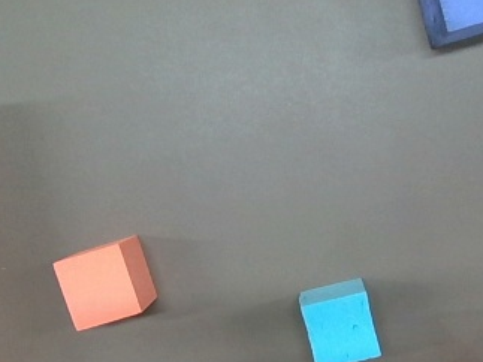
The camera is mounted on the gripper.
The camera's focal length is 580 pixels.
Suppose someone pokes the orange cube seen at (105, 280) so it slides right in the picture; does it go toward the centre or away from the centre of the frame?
Toward the centre.

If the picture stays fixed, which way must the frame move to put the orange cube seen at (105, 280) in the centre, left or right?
Left.

